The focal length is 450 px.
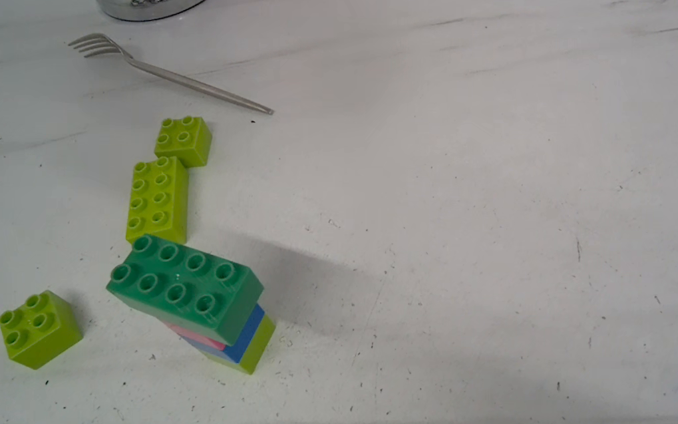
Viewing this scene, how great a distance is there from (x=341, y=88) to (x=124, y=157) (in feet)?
0.602

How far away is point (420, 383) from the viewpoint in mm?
241

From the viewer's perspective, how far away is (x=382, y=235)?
0.304m

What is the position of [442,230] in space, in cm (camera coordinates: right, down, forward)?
(7.1, 1.2, 29.6)

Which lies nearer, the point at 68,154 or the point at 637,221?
the point at 637,221

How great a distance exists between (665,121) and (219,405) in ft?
1.167

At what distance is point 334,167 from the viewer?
348 mm

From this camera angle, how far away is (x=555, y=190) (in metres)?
0.293

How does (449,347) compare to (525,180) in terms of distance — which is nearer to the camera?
(449,347)

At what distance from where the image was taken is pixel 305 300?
0.947ft

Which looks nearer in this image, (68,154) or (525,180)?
(525,180)

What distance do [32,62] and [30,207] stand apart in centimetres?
18.6

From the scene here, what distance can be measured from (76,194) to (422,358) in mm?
299

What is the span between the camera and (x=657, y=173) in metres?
0.283

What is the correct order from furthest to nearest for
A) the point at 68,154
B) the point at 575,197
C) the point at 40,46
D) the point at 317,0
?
the point at 40,46 → the point at 317,0 → the point at 68,154 → the point at 575,197

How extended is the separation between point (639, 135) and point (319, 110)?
0.818 feet

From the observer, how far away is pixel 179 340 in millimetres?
293

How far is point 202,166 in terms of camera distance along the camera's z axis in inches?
14.90

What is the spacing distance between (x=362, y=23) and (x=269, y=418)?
0.340m

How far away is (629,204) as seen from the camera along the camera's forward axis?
274mm

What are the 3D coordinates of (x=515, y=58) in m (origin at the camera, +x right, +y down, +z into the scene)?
(0.153, -0.121, 0.376)

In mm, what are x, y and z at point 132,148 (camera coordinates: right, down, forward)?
(-164, -45, 407)

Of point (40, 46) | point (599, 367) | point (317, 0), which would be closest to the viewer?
point (599, 367)
